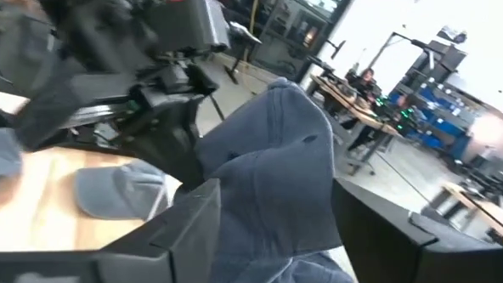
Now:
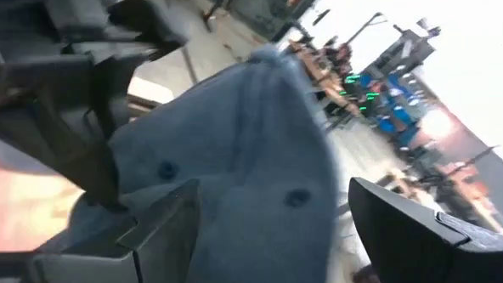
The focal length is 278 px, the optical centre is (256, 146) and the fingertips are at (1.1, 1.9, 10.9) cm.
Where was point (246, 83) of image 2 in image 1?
[270, 99]
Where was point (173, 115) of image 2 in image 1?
[230, 125]
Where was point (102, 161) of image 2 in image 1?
[192, 160]
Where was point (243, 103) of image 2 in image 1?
[270, 109]
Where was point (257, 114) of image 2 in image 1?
[280, 114]
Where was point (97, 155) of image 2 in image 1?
[189, 157]
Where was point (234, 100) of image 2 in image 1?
[264, 109]
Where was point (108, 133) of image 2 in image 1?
[193, 144]
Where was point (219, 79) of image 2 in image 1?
[252, 101]
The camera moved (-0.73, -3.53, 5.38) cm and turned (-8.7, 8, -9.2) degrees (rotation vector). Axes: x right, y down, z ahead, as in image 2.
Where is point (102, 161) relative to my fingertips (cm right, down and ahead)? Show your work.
Match in image 1: (192, 160)
Lens distortion: small
Corrected for the turn = (192, 160) rotated by (8.7, -8, 9.2) degrees = (151, 103)
Parallax in y = 103 - 161 = -58 px
Pixels from centre = 103 - 146 = -43 px
Depth = (focal length · move down - pixels from centre · move ahead) / parallax = (278 · (-3.53) - (-43) · 5.38) / (-58) = (-981.34 - (-231.34)) / (-58) = -750 / (-58) = 12.9 cm
Right of the camera = (x - centre x) · depth / focal length = (102 - 256) · 12.9 / 278 = -7.1 cm
Down from the camera = (y - centre y) · depth / focal length = (161 - 146) · 12.9 / 278 = 0.7 cm
From the fingertips = (right, down, depth) - fingertips = (-7.1, 0.7, 12.9) - (1.1, 1.9, 10.9) = (-8.2, -1.2, 2.0) cm
Would closing now pinch that exact spot? no
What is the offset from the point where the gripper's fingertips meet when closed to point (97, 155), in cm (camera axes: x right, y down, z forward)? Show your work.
Match in image 1: (189, 157)
Lens distortion: small
Corrected for the turn = (189, 157) rotated by (8.7, -8, 9.2) degrees = (148, 100)
Parallax in y = 100 - 155 = -55 px
Pixels from centre = 100 - 146 = -46 px
Depth = (focal length · move down - pixels from centre · move ahead) / parallax = (278 · (-3.53) - (-46) · 5.38) / (-55) = (-981.34 - (-247.48)) / (-55) = -733.86 / (-55) = 13.3 cm
Right of the camera = (x - centre x) · depth / focal length = (97 - 256) · 13.3 / 278 = -7.6 cm
Down from the camera = (y - centre y) · depth / focal length = (155 - 146) · 13.3 / 278 = 0.4 cm
From the fingertips = (right, down, depth) - fingertips = (-7.6, 0.4, 13.3) - (1.1, 1.9, 10.9) = (-8.7, -1.5, 2.4) cm
Would closing now pinch that exact spot? no
